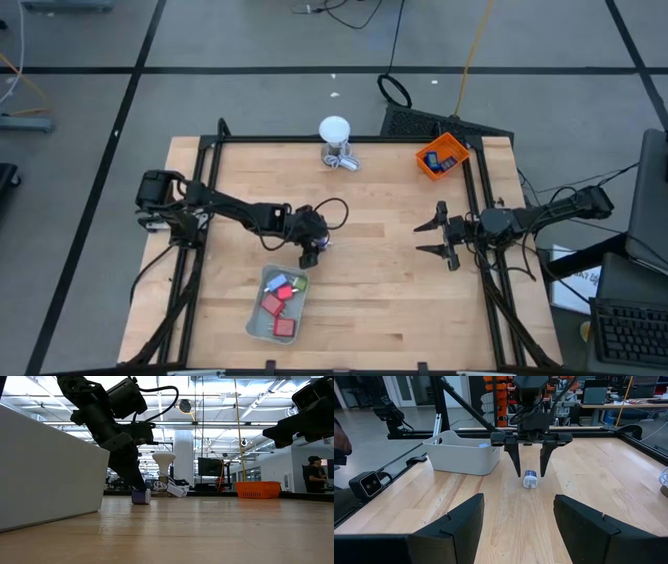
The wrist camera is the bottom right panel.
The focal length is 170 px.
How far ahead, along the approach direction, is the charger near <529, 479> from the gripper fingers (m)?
About 0.260m.

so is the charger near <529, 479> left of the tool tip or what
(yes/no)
No.

